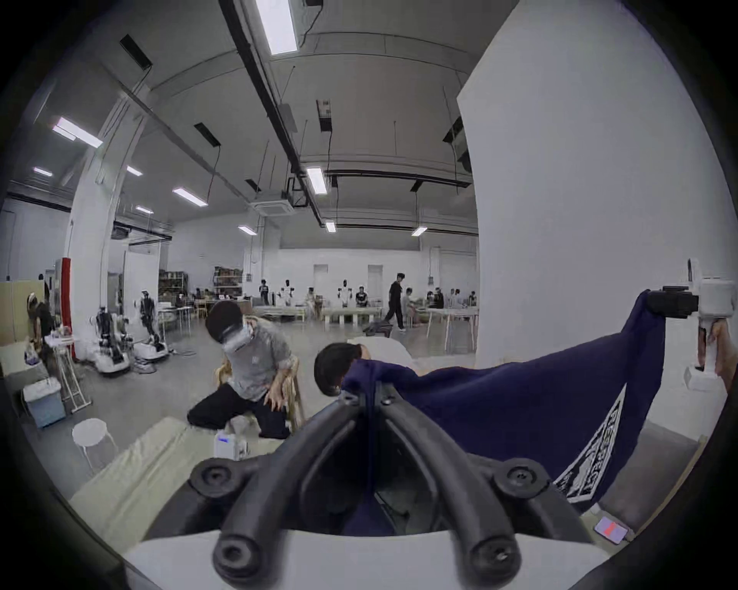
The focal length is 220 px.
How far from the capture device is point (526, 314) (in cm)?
98.6

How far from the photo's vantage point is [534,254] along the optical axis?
36.20 inches

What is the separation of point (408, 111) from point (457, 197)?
7.771ft

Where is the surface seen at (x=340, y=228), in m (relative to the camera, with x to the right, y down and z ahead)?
(-1.186, -2.743, 8.617)

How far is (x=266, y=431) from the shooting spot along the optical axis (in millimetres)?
914

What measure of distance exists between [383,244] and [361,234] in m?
0.965

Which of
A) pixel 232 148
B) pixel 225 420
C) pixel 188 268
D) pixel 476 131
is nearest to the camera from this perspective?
pixel 225 420

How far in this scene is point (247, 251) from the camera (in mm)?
8038

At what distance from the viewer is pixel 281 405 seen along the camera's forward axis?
1090mm

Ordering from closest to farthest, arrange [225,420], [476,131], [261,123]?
[225,420] → [476,131] → [261,123]

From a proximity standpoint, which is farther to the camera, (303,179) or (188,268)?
(188,268)

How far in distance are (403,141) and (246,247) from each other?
280.06 inches

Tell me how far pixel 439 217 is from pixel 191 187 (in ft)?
33.860

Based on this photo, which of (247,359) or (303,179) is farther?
(303,179)

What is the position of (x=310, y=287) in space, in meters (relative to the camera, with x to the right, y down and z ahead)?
(-2.314, -0.343, 8.427)

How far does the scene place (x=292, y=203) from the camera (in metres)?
5.123

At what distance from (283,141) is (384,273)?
641.4 centimetres

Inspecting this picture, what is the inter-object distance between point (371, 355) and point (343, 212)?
910.7cm

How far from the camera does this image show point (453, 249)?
28.929 feet

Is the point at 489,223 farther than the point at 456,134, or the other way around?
the point at 456,134

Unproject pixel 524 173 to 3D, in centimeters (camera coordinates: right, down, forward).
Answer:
(87.1, -68.7, 89.5)

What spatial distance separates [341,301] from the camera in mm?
8450

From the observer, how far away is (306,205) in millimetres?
5689
